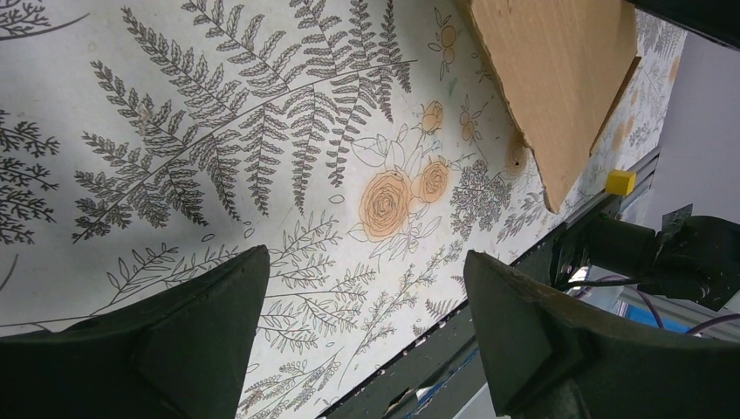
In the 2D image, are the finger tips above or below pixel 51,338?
above
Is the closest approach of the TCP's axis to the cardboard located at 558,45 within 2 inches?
no
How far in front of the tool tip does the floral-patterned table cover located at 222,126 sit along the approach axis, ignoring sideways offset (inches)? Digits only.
1.2
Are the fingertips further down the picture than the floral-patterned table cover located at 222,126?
yes
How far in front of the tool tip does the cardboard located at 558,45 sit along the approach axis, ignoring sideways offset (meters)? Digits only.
0.107
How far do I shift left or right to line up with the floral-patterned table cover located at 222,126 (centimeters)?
5.3 to the left
